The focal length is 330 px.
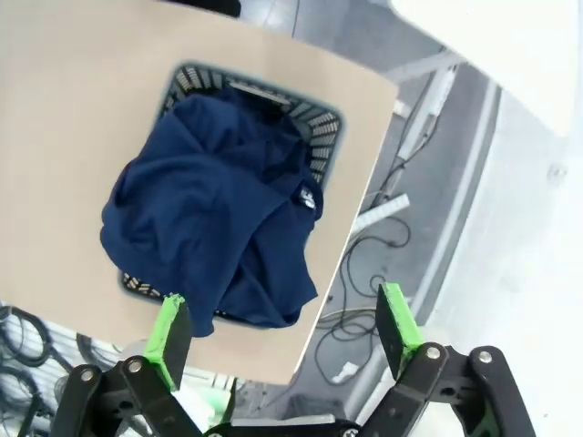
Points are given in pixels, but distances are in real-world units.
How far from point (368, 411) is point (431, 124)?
1.62m

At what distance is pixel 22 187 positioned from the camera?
43.9 centimetres

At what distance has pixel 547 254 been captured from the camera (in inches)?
41.25

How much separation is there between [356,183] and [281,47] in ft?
0.84

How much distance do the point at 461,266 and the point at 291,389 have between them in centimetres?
113.9

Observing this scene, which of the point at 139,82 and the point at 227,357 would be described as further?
the point at 227,357

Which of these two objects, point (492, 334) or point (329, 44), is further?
point (329, 44)

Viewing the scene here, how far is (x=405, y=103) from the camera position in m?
1.45

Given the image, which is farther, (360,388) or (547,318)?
(360,388)

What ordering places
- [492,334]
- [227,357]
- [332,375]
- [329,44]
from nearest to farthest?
1. [227,357]
2. [492,334]
3. [329,44]
4. [332,375]

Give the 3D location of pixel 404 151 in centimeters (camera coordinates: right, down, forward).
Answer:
(54.0, -36.7, 149.5)

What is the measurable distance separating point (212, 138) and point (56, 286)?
41.3 centimetres

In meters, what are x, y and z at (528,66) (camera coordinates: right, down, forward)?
(0.559, -0.382, 0.568)

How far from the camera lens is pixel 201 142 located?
35.9 cm

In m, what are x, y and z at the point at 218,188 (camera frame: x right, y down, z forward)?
(-0.076, -0.042, 0.340)

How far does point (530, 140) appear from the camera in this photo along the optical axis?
1.25 meters

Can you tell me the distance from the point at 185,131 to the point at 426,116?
1.44m

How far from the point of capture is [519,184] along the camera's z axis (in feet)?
4.22

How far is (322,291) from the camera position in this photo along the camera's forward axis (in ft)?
1.90

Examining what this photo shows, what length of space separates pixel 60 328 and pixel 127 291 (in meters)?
0.47

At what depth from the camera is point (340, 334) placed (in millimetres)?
1681

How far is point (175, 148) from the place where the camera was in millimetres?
337

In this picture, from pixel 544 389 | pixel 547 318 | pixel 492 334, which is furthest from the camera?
pixel 492 334
